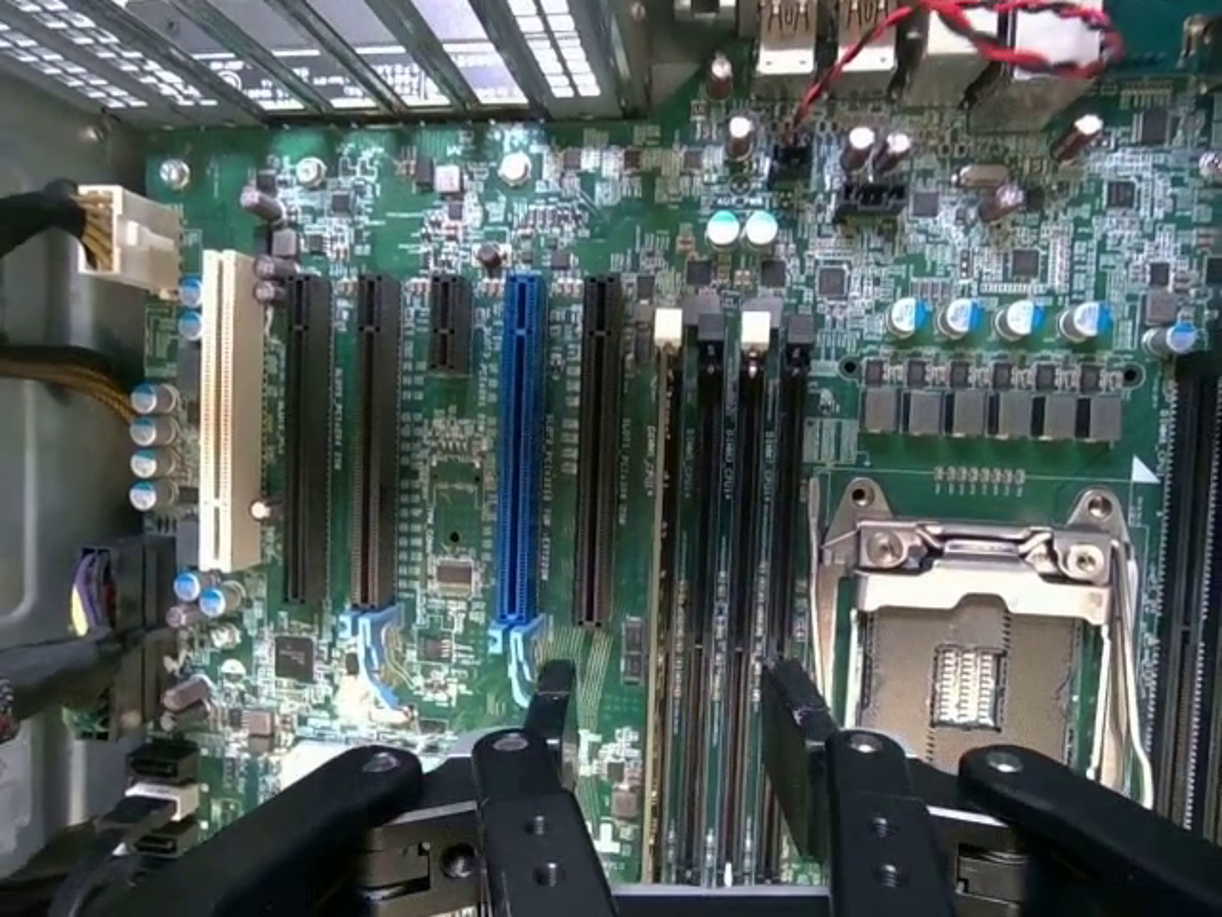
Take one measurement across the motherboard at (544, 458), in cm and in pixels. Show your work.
Actual span ≈ 26.9 cm
Endpoints: (133, 438), (1169, 490)
Span in the image = √((1169 − 133)² + (490 − 438)²) = 1037 px
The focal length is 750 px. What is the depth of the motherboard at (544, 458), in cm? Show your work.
Distance = focal length × actual span / span in the image = 750 × 26.9 / 1037 = 19.5 cm
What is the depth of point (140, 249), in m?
0.196
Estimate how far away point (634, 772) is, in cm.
20.0
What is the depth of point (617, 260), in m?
0.196
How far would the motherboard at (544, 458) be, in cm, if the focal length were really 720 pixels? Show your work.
Distance = focal length × actual span / span in the image = 720 × 26.9 / 1037 = 18.7 cm
